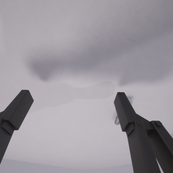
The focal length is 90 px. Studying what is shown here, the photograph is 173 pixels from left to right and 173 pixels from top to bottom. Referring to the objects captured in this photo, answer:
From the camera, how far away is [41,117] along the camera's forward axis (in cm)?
19.4

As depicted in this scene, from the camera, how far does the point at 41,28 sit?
84 millimetres

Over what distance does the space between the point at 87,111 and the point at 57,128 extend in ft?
0.342

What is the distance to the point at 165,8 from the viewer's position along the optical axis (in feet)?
0.237

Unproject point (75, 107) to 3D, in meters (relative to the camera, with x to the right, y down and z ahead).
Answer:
(-0.020, 0.036, 0.164)

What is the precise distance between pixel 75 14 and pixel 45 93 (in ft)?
0.363

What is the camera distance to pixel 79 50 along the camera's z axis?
9.7 cm

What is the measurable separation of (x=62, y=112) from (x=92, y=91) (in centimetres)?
8.1

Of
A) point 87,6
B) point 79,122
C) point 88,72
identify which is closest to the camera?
point 87,6

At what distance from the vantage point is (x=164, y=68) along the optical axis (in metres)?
0.107

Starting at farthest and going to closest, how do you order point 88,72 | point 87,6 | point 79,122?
point 79,122 > point 88,72 > point 87,6

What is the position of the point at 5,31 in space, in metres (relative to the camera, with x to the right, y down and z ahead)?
(-0.075, -0.051, 0.087)

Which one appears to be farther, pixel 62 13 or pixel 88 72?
pixel 88 72

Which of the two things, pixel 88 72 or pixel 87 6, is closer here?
pixel 87 6

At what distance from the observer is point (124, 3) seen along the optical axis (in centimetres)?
7.1

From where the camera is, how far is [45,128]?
232 mm

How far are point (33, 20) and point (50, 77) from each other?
0.201ft

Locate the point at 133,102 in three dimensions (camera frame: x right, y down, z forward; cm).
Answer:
(7.4, 2.6, 14.9)

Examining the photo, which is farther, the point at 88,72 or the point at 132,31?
the point at 88,72

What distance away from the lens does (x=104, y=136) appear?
247 millimetres

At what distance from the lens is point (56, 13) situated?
0.076m

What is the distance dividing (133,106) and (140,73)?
6.6 cm

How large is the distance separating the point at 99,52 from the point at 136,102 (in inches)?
4.11
